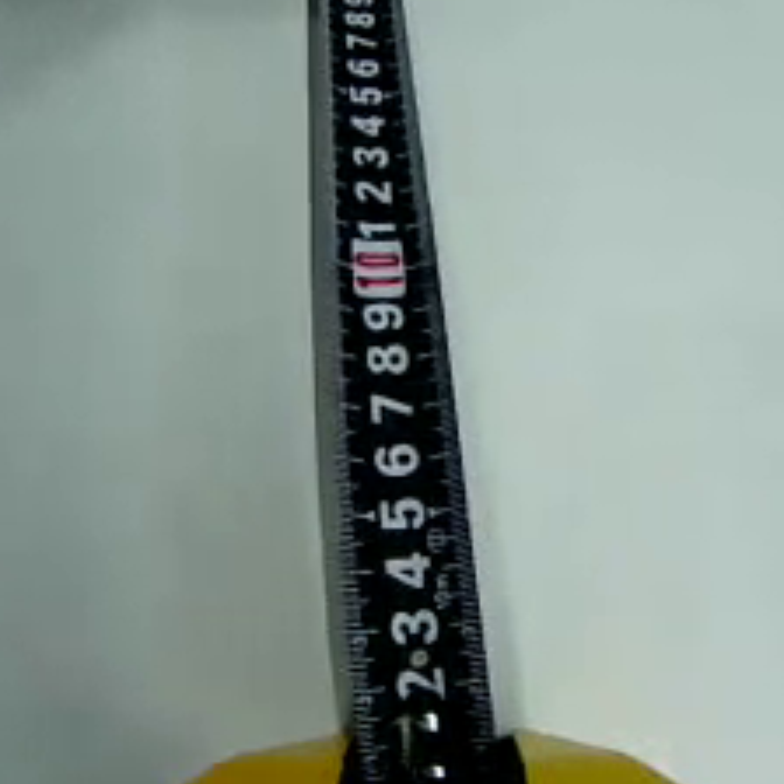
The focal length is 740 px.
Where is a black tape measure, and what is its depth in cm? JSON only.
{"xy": [400, 544], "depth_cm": 12.4}
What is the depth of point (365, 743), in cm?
10.9
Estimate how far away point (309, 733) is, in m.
0.128
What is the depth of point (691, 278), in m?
0.157
